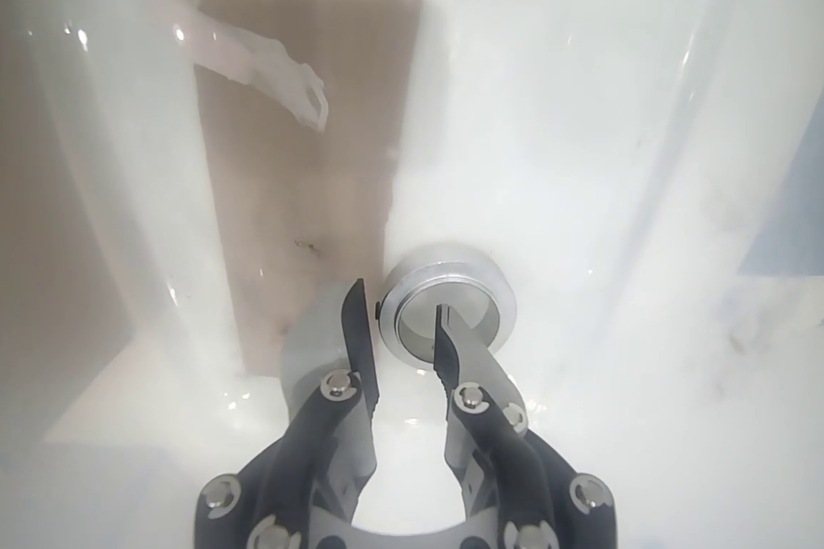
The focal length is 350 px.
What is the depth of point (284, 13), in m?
0.087
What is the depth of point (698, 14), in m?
0.085
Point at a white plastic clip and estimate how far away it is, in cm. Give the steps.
Location: (264, 74)
Endpoints: (153, 6), (327, 103)
Span in the image = sqrt((327 - 153)**2 + (103 - 6)**2) = 199 px
Real span ~ 5.3 cm
Distance from the camera = focal length * real span / span in the image = 350 * 5.3 / 199 = 9.3 cm
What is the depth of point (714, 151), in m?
0.106
